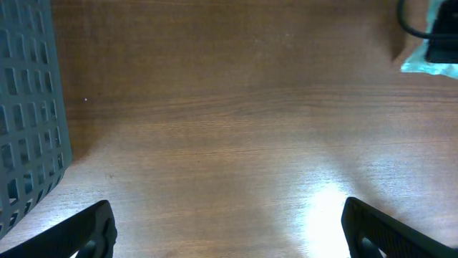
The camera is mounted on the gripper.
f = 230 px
The left/right gap between the gripper fingers and the dark slotted basket at 29,107 measures 234 millimeters to the left.
The gripper's remaining advance to be level with the dark slotted basket at 29,107 is 181 millimeters.
